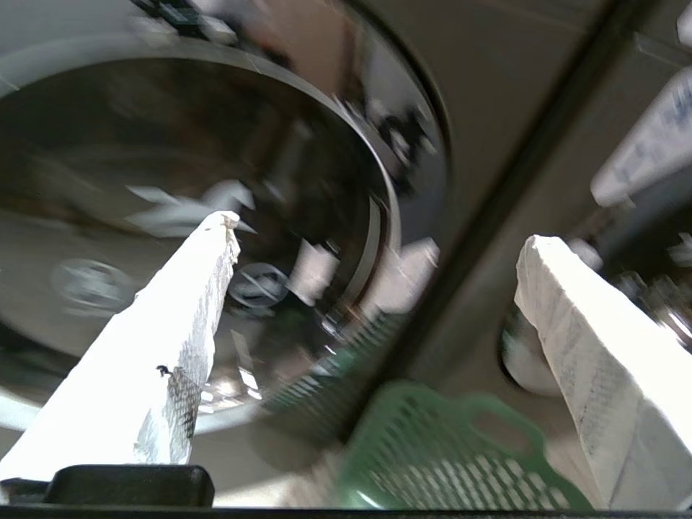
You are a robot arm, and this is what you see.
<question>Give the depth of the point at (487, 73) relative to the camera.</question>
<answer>39.5 centimeters</answer>
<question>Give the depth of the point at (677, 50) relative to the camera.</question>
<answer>42.7 centimeters</answer>
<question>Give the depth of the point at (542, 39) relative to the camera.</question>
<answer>39.2 centimeters</answer>
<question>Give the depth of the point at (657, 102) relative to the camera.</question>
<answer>46.1 centimeters</answer>
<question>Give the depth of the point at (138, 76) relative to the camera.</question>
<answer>30.0 centimeters</answer>
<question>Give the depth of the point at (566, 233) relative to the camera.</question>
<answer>55.2 centimeters</answer>
